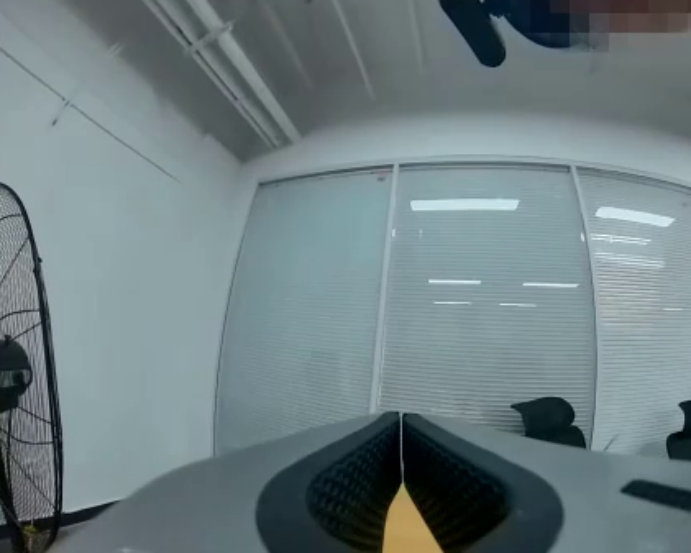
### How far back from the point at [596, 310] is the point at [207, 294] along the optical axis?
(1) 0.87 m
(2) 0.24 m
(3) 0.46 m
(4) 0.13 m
1

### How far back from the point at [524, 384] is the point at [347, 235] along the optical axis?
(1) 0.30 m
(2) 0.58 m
2

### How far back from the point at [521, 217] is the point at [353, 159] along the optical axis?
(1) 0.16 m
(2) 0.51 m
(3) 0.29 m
2

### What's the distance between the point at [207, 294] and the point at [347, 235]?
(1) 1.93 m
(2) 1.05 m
2

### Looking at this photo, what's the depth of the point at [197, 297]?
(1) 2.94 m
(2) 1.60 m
2

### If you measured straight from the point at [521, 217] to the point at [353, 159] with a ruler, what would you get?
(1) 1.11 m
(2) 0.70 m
1

